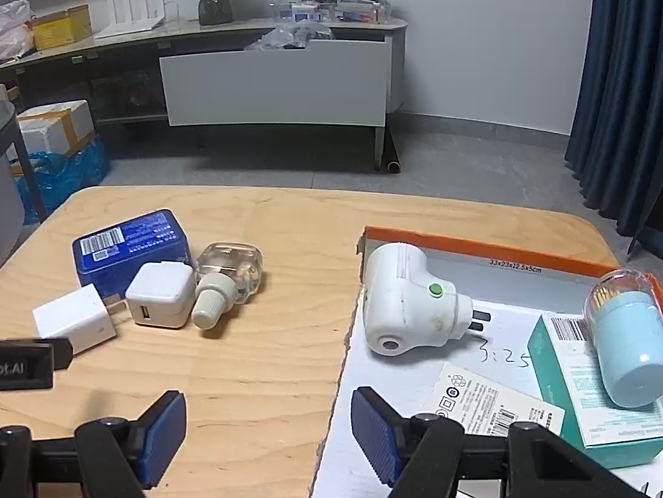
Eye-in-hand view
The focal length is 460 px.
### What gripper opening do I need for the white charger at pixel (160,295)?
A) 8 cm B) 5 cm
B)

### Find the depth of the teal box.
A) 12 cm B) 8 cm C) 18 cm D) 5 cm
C)

